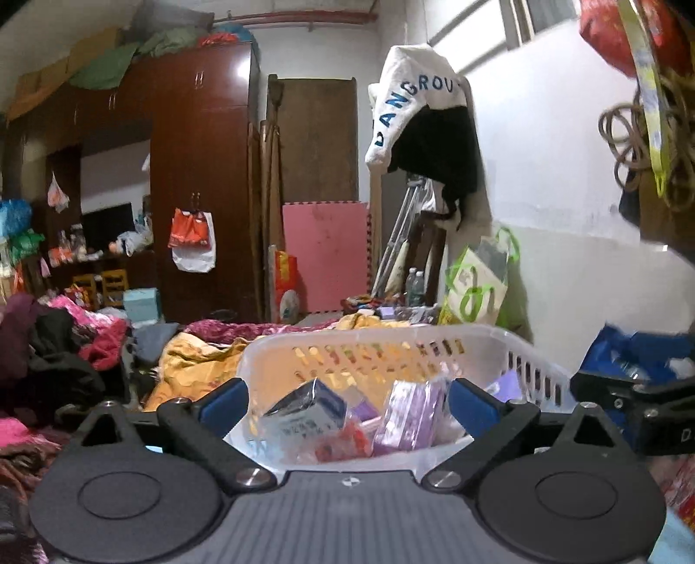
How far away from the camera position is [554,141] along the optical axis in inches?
28.88

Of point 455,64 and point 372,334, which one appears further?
point 455,64

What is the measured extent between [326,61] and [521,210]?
2.45m

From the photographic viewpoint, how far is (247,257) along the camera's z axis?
7.330 ft

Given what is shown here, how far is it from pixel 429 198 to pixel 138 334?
1.45m

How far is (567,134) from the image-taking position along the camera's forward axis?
0.67 metres

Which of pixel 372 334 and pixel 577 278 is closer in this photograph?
pixel 372 334

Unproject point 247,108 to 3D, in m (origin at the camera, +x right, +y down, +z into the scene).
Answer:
(-0.716, -1.420, 1.901)

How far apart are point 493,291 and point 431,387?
78.5 cm

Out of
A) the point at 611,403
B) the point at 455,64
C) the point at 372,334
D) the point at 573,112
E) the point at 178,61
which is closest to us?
the point at 611,403

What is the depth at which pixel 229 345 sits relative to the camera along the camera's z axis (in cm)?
113.5

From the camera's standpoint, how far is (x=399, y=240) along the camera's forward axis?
1867 millimetres

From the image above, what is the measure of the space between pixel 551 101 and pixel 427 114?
50.5 centimetres

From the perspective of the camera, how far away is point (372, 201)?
2.73 meters

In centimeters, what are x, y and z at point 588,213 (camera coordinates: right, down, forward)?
(64.6, -25.5, 66.6)

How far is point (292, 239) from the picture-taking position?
8.623 ft

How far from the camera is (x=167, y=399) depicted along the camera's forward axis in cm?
84.8
